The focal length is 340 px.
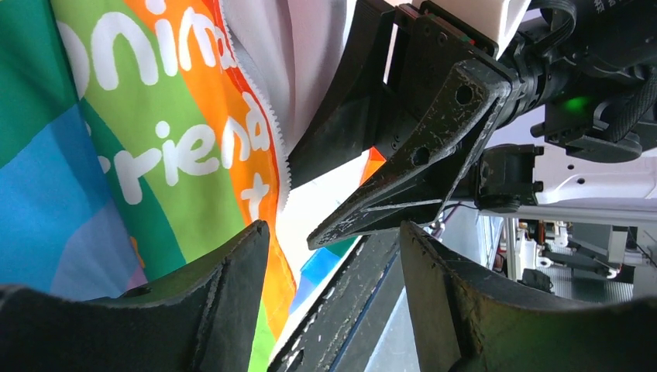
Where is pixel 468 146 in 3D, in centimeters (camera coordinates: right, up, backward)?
(6.2, 1.8, -15.4)

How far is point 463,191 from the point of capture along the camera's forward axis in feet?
1.541

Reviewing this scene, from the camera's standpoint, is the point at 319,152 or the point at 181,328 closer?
the point at 181,328

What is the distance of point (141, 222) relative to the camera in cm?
14.5

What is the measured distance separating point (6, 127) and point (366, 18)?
6.08 inches

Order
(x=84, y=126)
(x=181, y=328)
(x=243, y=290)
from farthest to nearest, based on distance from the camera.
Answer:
(x=84, y=126), (x=243, y=290), (x=181, y=328)

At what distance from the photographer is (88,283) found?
13.8cm

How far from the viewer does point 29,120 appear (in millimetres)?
120

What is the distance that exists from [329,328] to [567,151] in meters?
0.245

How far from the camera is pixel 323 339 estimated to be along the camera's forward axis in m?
0.301

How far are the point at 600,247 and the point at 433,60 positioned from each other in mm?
1421

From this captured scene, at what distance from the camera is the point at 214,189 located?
0.161 m

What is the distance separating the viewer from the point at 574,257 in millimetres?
1297

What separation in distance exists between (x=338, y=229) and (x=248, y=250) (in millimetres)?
75

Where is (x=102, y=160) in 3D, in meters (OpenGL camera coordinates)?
(-0.092, 0.010, -0.132)

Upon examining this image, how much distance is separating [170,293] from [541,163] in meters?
0.446

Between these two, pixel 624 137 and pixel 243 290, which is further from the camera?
pixel 624 137

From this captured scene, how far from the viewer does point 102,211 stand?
0.469 feet

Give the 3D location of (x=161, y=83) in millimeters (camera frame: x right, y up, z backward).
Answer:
(-68, 40, -131)

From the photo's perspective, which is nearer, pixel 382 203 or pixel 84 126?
pixel 84 126

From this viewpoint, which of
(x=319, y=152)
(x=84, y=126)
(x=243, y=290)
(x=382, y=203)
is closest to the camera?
(x=243, y=290)

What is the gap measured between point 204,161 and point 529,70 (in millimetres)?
180

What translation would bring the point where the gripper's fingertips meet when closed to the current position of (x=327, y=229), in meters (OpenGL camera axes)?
(-0.004, -0.003, -0.027)

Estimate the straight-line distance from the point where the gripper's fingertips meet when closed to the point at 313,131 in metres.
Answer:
0.067

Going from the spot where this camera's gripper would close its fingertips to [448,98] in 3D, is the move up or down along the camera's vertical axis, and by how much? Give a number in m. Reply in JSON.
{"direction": "up", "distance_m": 0.056}

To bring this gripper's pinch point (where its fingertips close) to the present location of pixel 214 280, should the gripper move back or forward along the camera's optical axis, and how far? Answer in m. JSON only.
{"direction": "back", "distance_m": 0.065}

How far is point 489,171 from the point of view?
1.439 ft
